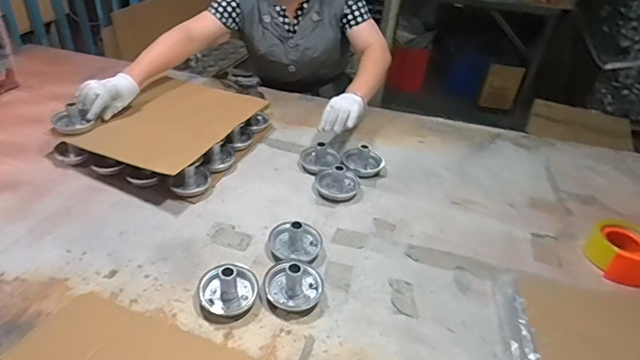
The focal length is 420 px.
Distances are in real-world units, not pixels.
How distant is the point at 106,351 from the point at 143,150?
51.9 cm

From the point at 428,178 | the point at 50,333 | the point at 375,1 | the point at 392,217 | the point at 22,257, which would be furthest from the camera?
the point at 375,1

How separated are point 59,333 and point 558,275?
821 millimetres

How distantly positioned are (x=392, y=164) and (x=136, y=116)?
0.64 m

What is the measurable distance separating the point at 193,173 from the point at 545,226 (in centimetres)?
73.5

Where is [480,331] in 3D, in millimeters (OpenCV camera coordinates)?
(244, 232, 697)

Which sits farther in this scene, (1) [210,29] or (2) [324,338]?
(1) [210,29]

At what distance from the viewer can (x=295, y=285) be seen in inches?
27.10

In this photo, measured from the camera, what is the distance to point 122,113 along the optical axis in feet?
3.27

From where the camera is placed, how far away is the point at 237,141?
103.7 cm

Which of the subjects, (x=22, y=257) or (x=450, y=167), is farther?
(x=450, y=167)

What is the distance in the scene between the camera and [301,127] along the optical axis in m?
1.18

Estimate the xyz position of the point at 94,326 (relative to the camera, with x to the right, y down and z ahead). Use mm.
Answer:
(-329, 212, 594)

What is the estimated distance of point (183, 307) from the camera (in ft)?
2.13

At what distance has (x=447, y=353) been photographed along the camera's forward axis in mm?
652

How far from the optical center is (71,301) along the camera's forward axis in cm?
62.8

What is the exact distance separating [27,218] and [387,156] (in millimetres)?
807

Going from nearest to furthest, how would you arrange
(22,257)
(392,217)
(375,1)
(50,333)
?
(50,333) → (22,257) → (392,217) → (375,1)

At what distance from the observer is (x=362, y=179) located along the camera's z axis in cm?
97.4

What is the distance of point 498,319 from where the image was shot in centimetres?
70.8

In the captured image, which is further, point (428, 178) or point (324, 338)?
point (428, 178)

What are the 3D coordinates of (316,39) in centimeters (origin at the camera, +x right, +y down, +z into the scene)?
(-1.5, -42.6, 127.5)

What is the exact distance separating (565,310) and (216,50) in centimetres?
223.9
